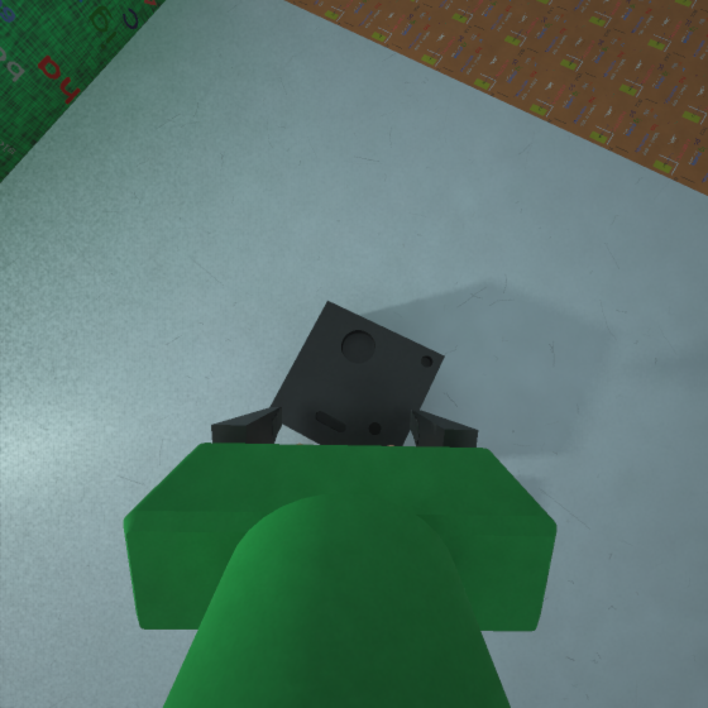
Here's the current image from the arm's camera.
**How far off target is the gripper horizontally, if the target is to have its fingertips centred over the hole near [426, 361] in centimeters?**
7 centimetres

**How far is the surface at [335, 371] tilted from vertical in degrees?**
90°

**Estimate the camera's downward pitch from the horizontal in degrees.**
80°

